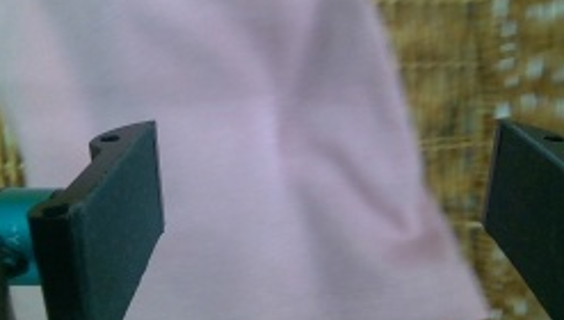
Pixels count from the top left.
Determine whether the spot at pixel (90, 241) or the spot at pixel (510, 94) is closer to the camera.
It's the spot at pixel (90, 241).

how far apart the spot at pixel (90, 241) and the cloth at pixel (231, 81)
~12.6 cm

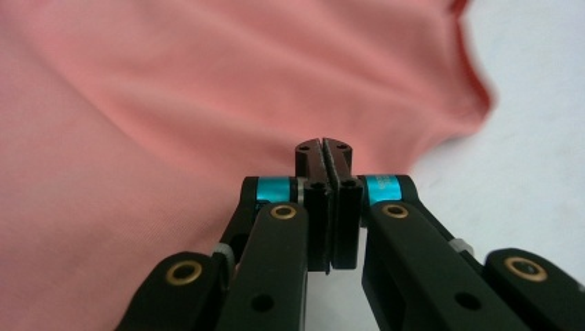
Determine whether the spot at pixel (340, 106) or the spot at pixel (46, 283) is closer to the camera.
It's the spot at pixel (46, 283).

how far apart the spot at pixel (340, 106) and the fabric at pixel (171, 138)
~8.6 cm

